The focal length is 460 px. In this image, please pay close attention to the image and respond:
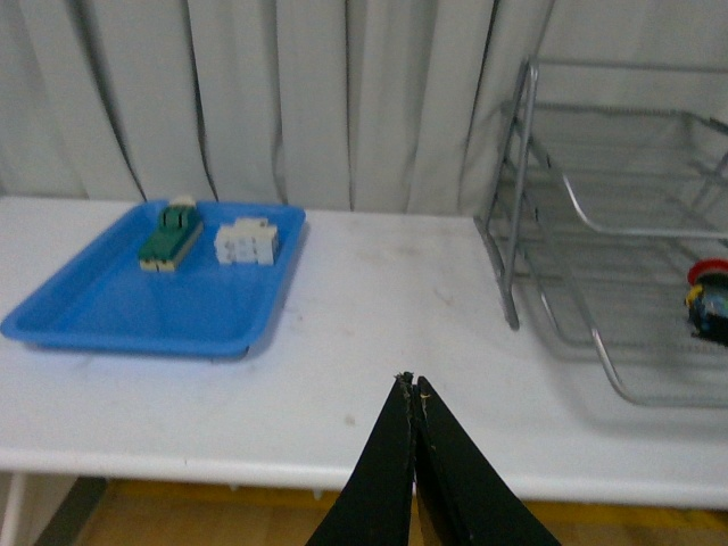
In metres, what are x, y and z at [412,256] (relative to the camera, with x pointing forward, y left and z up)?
(0.636, -0.068, 0.032)

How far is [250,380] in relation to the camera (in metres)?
0.435

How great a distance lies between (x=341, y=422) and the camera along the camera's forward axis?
39.7cm

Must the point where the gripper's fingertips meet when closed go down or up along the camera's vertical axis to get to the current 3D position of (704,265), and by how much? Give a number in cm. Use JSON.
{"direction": "up", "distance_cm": 3.4}

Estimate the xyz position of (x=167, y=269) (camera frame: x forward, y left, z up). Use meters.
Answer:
(0.589, 0.255, 0.014)

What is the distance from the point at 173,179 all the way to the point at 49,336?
0.348 m

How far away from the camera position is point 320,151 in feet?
2.207

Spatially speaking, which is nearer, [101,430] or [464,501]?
[464,501]

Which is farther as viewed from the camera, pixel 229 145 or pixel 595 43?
pixel 229 145

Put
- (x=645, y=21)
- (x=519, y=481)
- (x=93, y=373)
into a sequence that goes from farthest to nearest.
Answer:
(x=645, y=21) → (x=93, y=373) → (x=519, y=481)

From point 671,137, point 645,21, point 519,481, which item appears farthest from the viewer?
point 671,137

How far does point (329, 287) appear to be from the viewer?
0.570 m

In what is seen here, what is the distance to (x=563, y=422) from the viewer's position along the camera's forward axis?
40.3cm

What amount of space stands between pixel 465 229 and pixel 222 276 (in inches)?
14.62

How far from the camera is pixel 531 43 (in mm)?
573

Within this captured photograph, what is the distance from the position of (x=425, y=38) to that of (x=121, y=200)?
0.536 m

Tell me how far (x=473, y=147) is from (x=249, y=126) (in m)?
0.327

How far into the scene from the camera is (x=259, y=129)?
25.71 inches

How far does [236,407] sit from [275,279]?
0.174 meters

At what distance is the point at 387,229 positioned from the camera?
70.4 cm

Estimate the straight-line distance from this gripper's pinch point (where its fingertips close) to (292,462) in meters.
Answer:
0.296

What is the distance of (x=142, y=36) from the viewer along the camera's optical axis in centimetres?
59.4

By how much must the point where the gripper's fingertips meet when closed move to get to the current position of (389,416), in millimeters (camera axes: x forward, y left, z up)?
(-18, 4, -4)

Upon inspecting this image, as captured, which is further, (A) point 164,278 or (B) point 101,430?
(A) point 164,278

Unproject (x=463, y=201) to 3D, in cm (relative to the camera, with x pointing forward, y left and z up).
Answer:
(71.9, -15.8, 12.3)

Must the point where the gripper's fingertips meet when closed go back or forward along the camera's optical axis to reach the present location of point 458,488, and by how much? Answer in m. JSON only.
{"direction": "back", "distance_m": 0.034}

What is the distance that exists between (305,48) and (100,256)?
380 mm
